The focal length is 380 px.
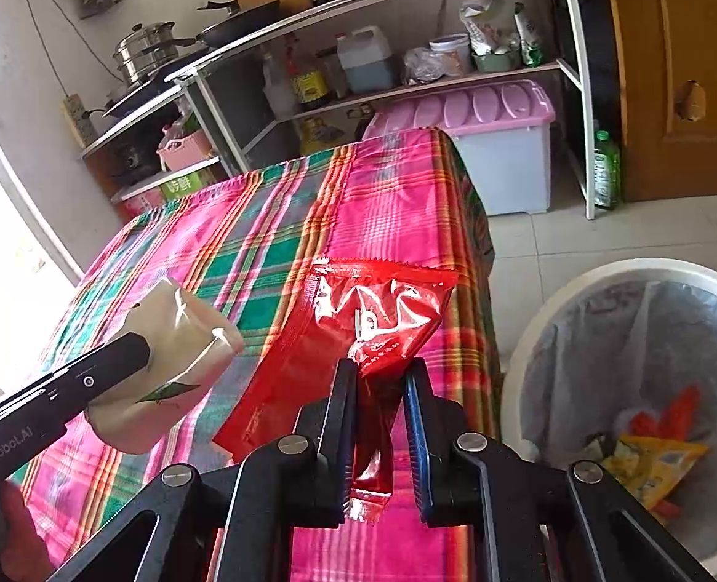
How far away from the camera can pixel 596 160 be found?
2.705 feet

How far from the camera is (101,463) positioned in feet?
0.762

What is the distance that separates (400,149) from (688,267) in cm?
33.5

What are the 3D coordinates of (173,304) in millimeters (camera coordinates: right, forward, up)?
(-94, 176, -8)

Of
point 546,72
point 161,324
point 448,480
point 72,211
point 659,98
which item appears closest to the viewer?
point 448,480

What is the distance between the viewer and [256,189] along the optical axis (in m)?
0.493

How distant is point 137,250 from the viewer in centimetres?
50.8

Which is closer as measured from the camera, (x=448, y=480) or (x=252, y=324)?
(x=448, y=480)

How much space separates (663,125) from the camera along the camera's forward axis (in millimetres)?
705

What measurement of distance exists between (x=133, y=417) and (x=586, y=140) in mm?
1030

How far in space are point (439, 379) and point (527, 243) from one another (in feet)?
2.890

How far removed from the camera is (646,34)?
557 mm

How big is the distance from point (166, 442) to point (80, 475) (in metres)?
0.110

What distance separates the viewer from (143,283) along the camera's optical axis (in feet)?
1.372

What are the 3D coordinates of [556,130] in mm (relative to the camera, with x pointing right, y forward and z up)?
(696, 1125, 566)

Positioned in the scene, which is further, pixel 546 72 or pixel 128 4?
pixel 128 4

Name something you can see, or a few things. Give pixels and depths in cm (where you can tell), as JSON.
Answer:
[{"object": "yellow wrapper", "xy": [656, 461]}, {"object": "clear liner", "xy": [706, 331]}, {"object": "table", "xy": [269, 233], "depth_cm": 38.6}, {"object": "red bag", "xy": [373, 319], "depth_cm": 13.3}, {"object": "bin", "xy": [656, 282], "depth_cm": 23.6}]

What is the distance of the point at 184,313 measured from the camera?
16.9 cm
